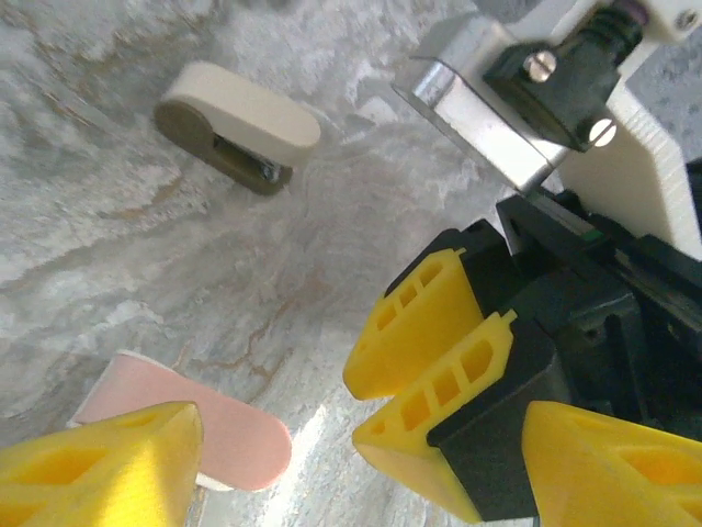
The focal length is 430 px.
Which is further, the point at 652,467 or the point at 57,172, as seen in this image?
the point at 57,172

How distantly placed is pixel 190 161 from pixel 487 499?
0.17 m

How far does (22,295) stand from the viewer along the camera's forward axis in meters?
0.14

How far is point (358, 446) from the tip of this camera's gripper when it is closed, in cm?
4.3

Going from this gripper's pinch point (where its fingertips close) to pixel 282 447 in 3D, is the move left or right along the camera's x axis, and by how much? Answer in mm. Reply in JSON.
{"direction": "left", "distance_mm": 25}

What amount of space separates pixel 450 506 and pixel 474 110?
10.3cm

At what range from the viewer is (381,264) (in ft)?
0.80

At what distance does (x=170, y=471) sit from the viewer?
8.0 centimetres

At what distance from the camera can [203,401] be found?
0.13m

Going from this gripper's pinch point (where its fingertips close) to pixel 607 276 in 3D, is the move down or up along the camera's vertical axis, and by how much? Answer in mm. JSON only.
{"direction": "up", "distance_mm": 32}

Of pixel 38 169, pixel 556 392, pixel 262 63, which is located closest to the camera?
pixel 556 392

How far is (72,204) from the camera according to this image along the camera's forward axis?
6.35 inches

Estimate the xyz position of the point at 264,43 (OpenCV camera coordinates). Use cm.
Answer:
(-5.2, -12.5, 24.3)

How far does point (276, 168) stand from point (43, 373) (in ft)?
0.41

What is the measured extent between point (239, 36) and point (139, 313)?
160 millimetres

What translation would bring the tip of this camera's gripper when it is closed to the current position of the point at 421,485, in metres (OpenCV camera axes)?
(0.017, 0.027, 0.027)

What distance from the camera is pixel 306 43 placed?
0.862ft

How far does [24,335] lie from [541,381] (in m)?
0.16

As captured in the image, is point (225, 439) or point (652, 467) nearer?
point (652, 467)

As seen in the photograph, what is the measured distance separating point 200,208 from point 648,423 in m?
0.18

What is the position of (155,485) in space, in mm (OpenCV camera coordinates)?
(-35, 38, 74)

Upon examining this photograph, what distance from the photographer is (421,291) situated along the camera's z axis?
0.15 m

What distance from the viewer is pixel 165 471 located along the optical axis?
78 mm

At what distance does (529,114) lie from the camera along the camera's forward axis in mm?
92

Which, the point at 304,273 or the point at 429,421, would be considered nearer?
the point at 429,421

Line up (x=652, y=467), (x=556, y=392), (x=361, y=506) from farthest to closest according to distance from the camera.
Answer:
1. (x=361, y=506)
2. (x=556, y=392)
3. (x=652, y=467)

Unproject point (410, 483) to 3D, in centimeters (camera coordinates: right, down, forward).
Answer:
(1.6, 6.3, 12.4)
